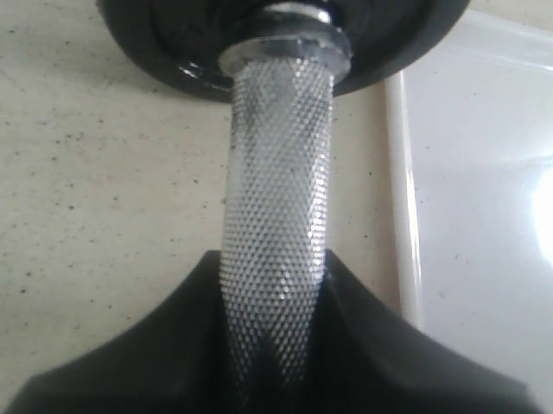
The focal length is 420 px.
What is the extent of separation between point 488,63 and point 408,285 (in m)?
0.137

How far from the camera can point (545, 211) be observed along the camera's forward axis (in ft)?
0.816

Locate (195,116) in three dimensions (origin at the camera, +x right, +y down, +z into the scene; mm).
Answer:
(-32, -29, 172)

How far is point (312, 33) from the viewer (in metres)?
0.091

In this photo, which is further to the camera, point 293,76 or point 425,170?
point 425,170

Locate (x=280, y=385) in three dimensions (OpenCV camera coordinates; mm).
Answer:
(1, 40, 86)

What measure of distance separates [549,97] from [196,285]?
268 millimetres

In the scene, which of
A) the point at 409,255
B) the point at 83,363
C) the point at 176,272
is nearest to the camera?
the point at 83,363

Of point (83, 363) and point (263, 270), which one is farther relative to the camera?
point (263, 270)

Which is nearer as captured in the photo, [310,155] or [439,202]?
[310,155]

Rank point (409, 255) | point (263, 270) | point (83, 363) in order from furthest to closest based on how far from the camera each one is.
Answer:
point (409, 255), point (263, 270), point (83, 363)

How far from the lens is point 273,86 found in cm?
9.2

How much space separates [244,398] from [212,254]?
0.036 meters

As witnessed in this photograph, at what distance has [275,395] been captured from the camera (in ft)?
0.282

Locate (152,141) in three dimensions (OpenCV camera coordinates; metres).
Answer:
(-0.047, -0.017, 0.163)

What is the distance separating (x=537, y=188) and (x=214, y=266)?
222 mm

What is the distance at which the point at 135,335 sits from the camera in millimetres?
72

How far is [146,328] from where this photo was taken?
2.93 inches

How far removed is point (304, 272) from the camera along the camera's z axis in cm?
9.0

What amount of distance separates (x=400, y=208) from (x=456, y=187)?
3.8 cm

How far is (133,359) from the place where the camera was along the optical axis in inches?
2.53

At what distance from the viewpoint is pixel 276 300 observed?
8.7 cm

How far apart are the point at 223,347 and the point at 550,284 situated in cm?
22.6
